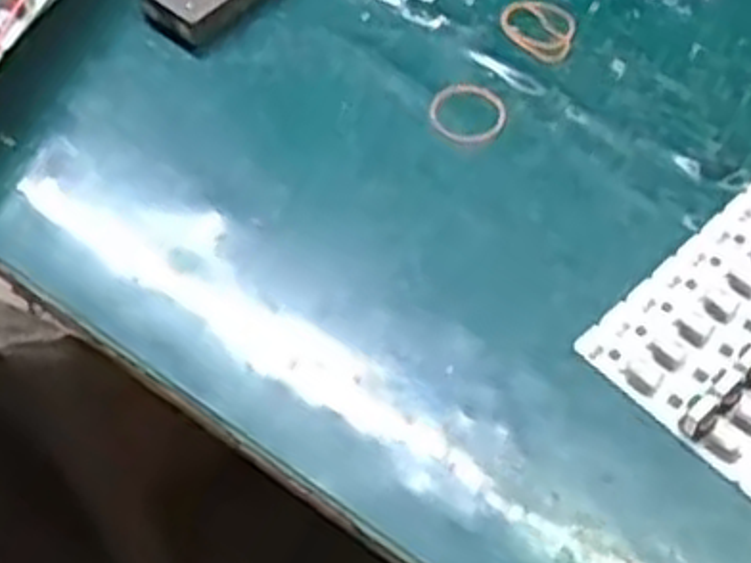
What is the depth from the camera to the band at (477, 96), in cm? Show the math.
Opposite edges: (426, 114), (508, 114)
Real size across the line of sight ≈ 3.5 cm
Size in pixels = 508 - 426 = 82 px
Focal length ≈ 1240 px
Depth = focal length × real size / size in pixels = 1240 × 3.5 / 82 = 52.9 cm
